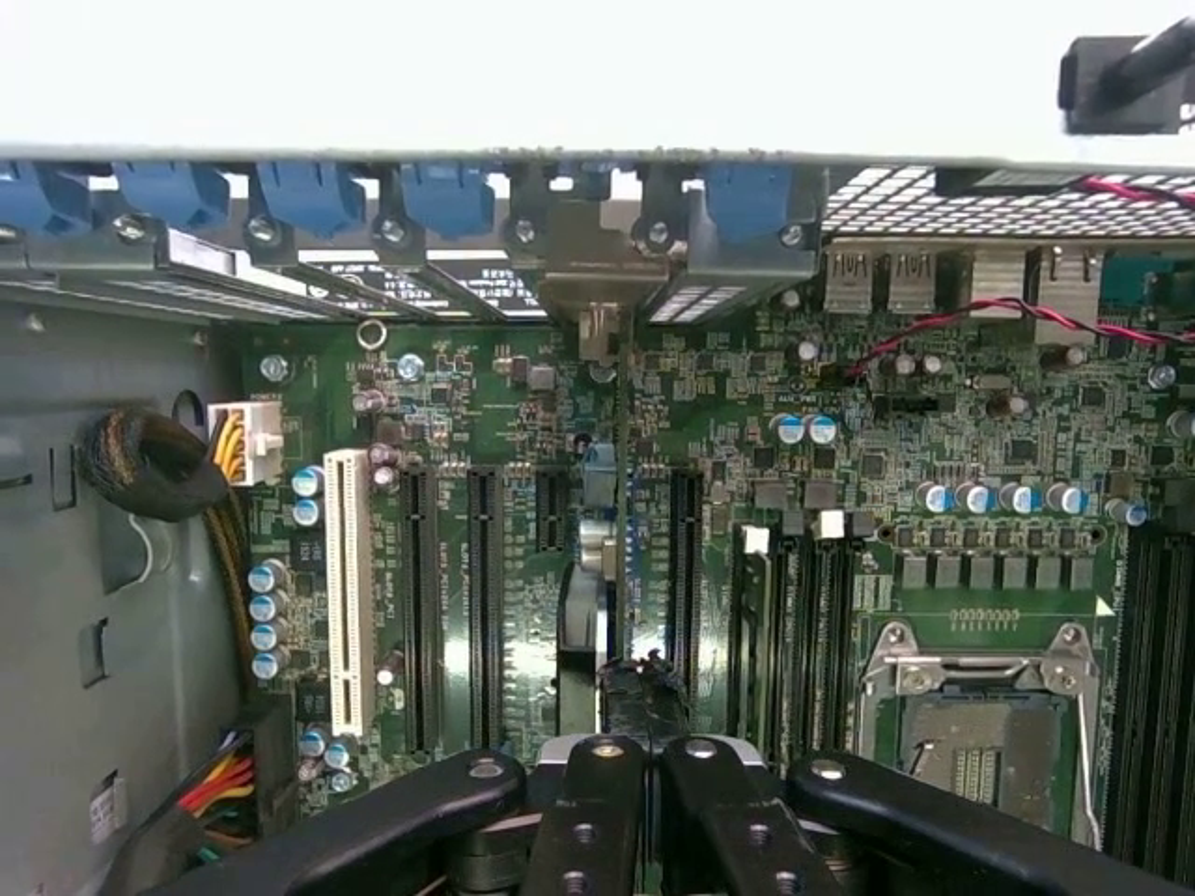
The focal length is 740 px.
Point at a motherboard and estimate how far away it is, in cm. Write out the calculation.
Pixel: (878, 559)
Opposite edges: (253, 540), (1178, 579)
Size in the image = sqrt((1178 - 253)^2 + (579 - 540)^2) = 926 px
Actual size ≈ 28.6 cm
Depth = focal length * actual size / size in the image = 740 * 28.6 / 926 = 22.9 cm
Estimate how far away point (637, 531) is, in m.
0.225
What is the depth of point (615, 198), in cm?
11.1
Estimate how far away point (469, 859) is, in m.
0.091
